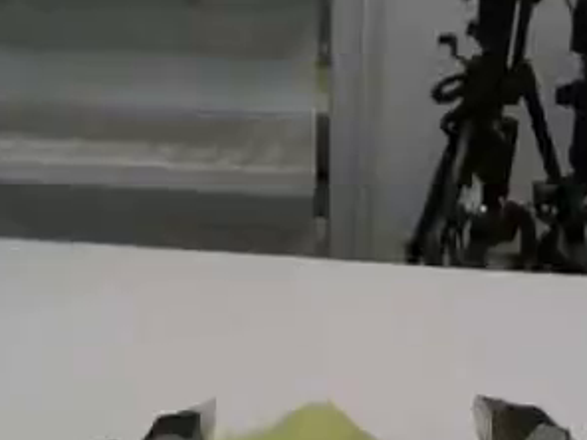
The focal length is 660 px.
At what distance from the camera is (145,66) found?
1357 mm

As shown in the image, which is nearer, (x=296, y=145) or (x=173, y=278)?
(x=173, y=278)

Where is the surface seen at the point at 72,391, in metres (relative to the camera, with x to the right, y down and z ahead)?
(-0.119, 0.093, 0.354)

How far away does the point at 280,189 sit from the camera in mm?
966

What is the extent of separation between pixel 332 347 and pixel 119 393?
124mm

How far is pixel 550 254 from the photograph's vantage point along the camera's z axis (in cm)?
109.9

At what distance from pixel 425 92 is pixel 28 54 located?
2.674ft

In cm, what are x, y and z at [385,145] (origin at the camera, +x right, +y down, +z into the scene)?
(20.5, -16.2, 146.3)

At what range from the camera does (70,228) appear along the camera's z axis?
1.45m

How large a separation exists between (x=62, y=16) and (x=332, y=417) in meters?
1.24

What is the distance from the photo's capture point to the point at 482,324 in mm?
419

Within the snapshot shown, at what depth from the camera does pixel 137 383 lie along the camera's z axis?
36.1 cm

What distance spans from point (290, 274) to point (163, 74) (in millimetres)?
957

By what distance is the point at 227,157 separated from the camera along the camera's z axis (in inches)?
41.63

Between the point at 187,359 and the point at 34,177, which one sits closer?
the point at 187,359

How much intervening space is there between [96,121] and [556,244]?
0.86m

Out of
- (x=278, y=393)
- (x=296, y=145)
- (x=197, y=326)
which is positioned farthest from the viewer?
(x=296, y=145)

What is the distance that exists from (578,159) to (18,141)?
92.7 centimetres

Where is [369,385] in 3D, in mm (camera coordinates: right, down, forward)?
(42, 91, 355)

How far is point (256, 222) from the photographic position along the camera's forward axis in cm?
136.6

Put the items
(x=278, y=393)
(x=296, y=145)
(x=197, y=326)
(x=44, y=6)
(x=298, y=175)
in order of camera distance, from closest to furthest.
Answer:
(x=278, y=393) → (x=197, y=326) → (x=298, y=175) → (x=296, y=145) → (x=44, y=6)

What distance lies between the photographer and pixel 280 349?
39.3cm

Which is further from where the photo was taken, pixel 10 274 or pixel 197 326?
pixel 10 274
